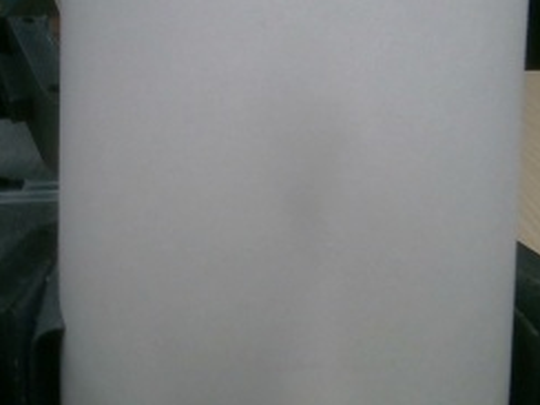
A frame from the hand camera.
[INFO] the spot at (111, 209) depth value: 2.3 in
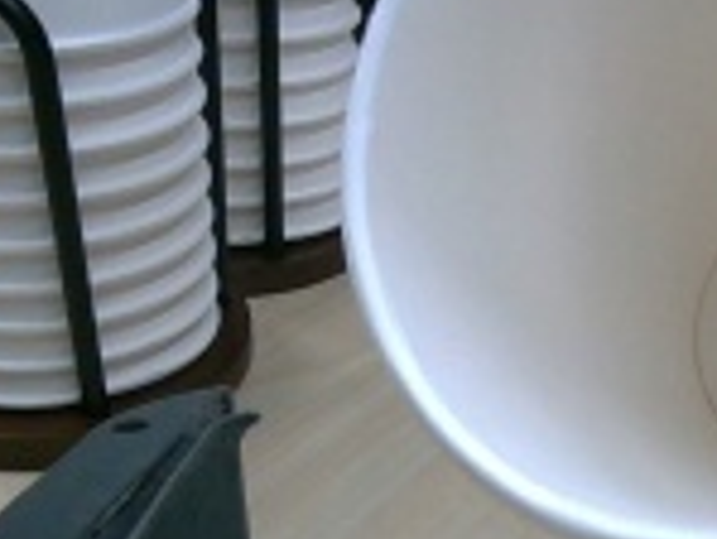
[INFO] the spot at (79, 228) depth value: 10.8 in
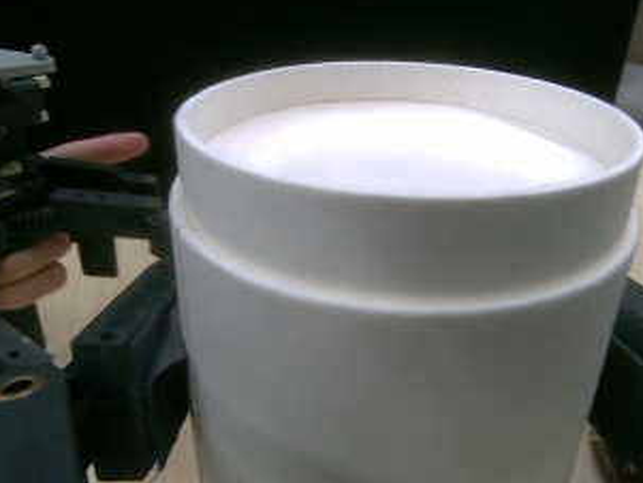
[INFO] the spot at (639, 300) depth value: 2.9 in
